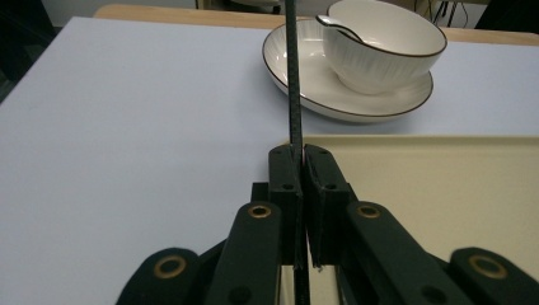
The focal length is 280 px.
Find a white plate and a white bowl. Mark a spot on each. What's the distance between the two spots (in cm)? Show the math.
White plate: pixel (328, 98), depth ≈ 28.3 cm
White bowl: pixel (376, 64), depth ≈ 23.6 cm
Gap in the image plane ≈ 3.8 cm
Depth gap = 28.3 − 23.6 = 4.7 cm
Total distance = √(gap in the image plane² + depth gap²) = √(3.8² + 4.7²) = 6.0 cm
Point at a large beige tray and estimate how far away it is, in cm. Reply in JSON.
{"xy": [454, 183], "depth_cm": 23.5}
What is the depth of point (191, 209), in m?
0.195
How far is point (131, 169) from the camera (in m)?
0.211
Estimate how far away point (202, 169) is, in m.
0.218
